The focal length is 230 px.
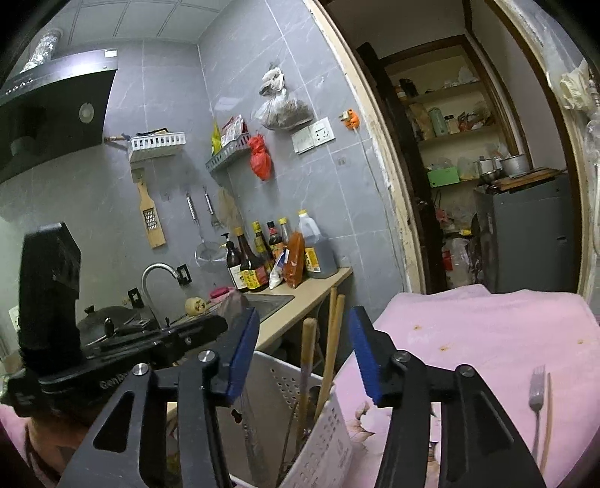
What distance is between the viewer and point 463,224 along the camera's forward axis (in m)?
1.51

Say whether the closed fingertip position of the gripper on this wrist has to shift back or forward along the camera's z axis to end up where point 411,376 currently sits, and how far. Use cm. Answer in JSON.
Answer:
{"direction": "back", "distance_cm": 6.4}

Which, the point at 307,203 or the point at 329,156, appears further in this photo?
the point at 307,203

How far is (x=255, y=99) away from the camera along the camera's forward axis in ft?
2.75

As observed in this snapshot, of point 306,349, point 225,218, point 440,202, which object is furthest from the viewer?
point 440,202

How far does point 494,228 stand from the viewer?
773 mm

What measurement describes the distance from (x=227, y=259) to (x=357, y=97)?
81.1 cm

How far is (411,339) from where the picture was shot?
347 mm

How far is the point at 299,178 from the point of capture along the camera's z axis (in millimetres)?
856

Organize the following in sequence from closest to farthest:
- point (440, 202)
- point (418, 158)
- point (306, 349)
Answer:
point (306, 349) < point (418, 158) < point (440, 202)

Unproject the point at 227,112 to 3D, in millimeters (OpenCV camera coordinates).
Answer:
(-368, -704, 959)

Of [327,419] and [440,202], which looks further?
[440,202]

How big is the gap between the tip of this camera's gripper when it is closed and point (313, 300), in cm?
55.0

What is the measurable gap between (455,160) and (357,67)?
1.39 metres

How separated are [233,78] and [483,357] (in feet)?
4.41

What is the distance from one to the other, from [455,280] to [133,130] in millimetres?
2067

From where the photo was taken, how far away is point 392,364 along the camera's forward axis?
7.5cm

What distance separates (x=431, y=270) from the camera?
1.38 metres

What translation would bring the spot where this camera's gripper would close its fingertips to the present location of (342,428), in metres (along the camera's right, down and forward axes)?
(0.039, 0.131, 0.042)

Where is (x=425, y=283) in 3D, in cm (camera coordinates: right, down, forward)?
(45.0, 11.1, 74.7)

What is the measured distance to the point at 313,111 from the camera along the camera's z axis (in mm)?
713

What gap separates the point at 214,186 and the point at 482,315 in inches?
44.64

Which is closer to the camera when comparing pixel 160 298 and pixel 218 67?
pixel 160 298

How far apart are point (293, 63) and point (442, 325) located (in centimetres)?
96.8

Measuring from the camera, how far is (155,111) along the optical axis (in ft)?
2.58

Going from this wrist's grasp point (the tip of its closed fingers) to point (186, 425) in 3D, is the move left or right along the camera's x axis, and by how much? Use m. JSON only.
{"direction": "left", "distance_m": 0.033}

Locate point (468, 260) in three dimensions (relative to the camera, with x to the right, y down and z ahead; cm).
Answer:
(114.8, 5.0, 128.1)
